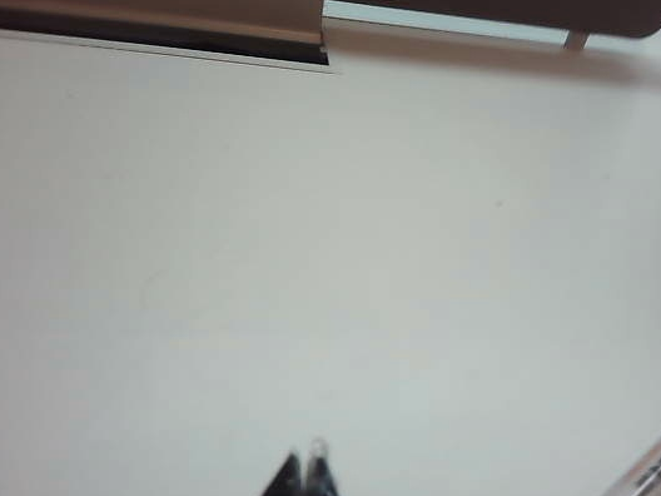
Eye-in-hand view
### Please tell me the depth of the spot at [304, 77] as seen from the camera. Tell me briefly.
20.1 inches, roughly.

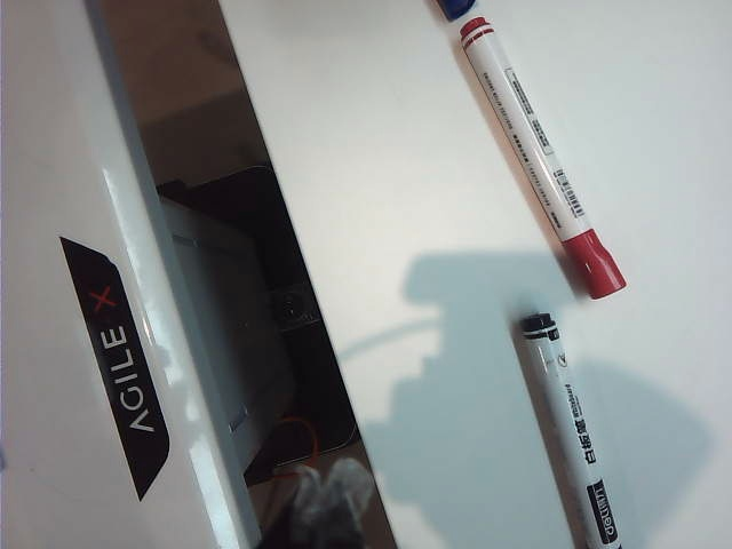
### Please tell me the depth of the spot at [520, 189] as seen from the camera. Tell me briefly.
10.0 inches, roughly.

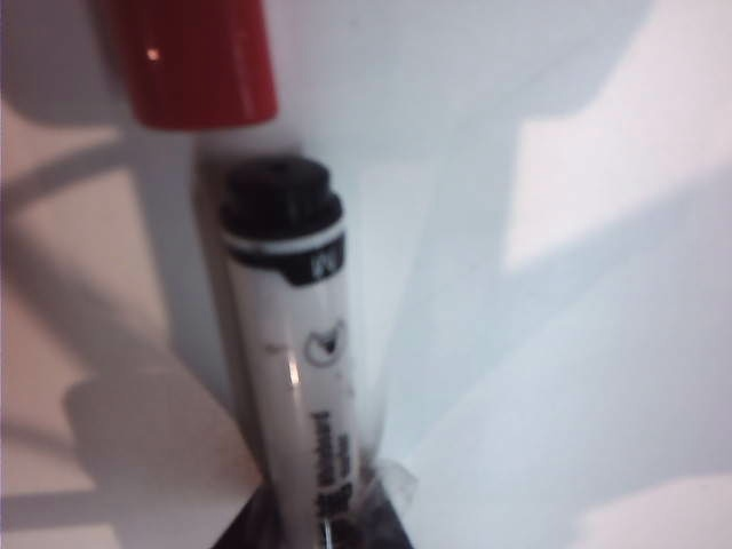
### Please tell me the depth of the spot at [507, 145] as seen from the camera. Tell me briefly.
2.8 inches, roughly.

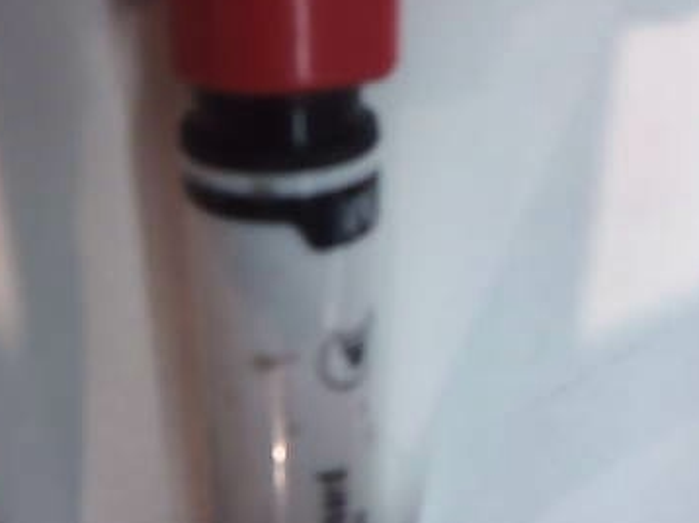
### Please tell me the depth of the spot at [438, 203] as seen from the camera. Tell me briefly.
3.1 inches, roughly.

